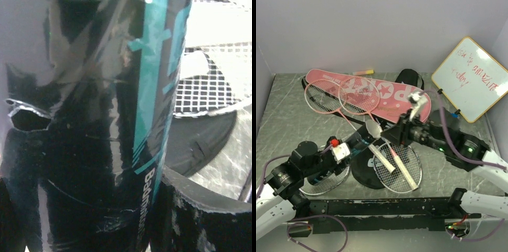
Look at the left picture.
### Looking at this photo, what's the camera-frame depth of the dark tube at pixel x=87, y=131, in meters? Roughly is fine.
0.06 m

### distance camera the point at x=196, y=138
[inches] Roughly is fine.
11 in

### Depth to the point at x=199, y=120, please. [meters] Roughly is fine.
0.30 m

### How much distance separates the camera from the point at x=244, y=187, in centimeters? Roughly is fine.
28 cm

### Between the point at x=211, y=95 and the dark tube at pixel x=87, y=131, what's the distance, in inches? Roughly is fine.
11 in

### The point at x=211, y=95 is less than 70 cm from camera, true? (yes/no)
Yes

